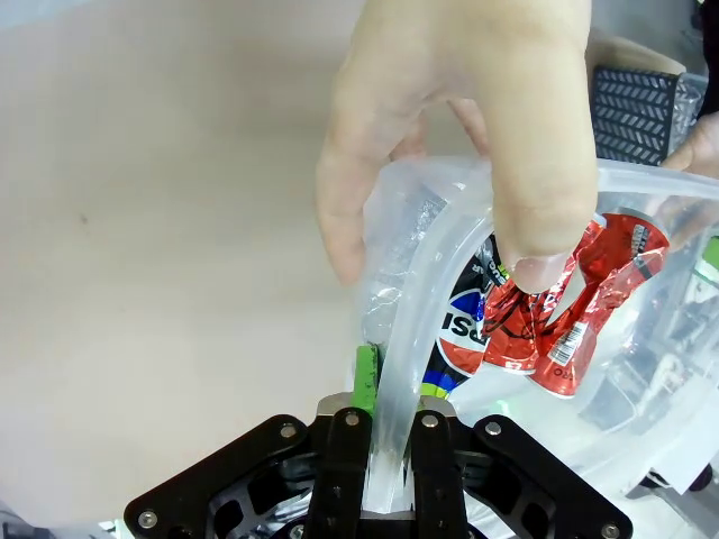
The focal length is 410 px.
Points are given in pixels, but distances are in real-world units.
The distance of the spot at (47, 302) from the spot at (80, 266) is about 52mm.
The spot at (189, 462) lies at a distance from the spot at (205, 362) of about 164mm.
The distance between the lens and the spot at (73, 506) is 399mm.
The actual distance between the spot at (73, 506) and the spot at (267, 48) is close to 610mm.
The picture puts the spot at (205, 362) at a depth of 383mm.
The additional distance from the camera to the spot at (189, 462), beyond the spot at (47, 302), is 151mm.
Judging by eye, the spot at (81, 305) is 304mm from the camera.
